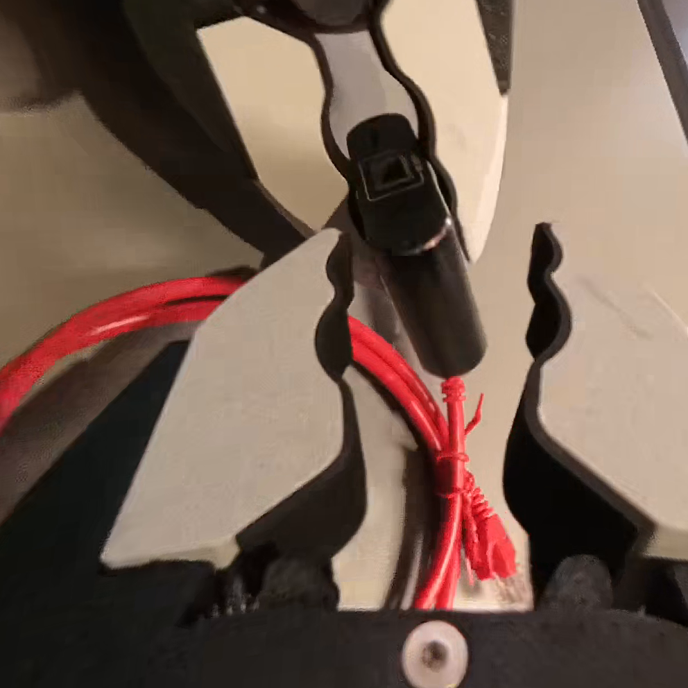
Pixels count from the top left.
**Okay, how far behind the surface at [176, 213] does the surface at [503, 200] sit in mm?**
69

**Okay, how far behind the surface at [90, 680] does the surface at [369, 558] sit in mm?**
129

**Okay, how far behind the surface at [485, 511] does the surface at [623, 223] sit in mm?**
104

**I'd like to know the distance between the surface at [503, 200] and the surface at [623, 223]. (Unit: mm)**
95

**Estimate depth: the surface at [573, 170]. (Unit: mm)**
293

